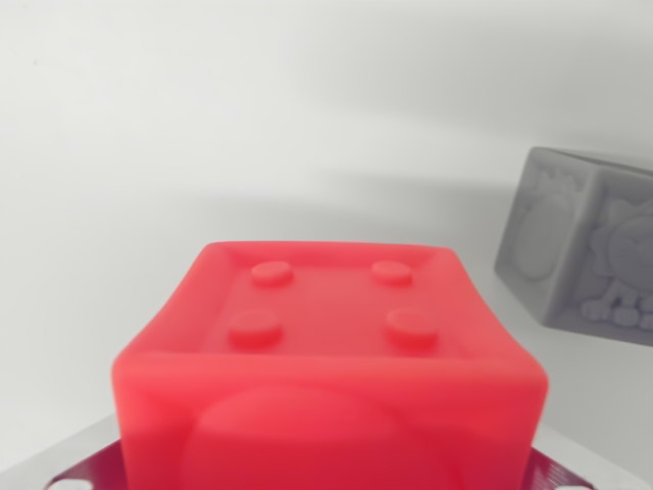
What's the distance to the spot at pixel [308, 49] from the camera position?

19.4 cm.

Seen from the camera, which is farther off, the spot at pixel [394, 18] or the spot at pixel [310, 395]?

The spot at pixel [394, 18].

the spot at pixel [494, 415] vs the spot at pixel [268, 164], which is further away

The spot at pixel [268, 164].

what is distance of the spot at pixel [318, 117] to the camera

20.1 cm.

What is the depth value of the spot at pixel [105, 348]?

22.9 cm.

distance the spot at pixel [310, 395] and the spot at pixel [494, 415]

2.6 cm.

